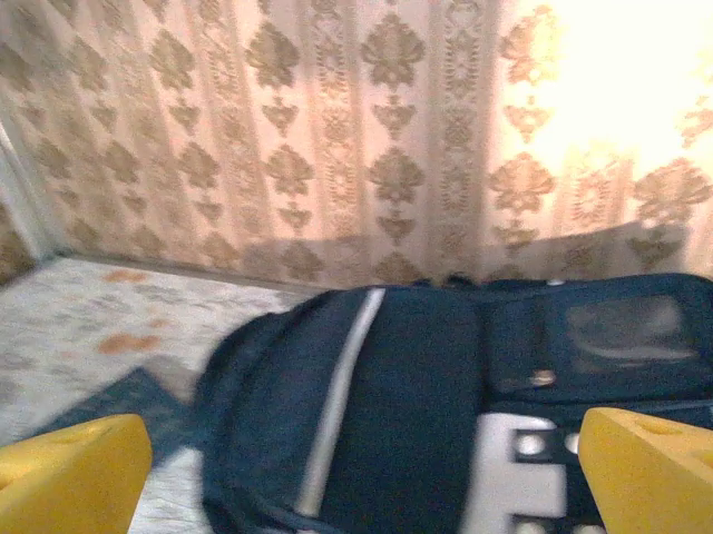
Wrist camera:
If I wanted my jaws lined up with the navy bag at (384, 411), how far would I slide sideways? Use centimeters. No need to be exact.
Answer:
right by 2 centimeters
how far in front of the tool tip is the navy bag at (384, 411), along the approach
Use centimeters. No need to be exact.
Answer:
18 centimeters
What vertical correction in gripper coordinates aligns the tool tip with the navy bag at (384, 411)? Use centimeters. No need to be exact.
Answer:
down by 16 centimeters
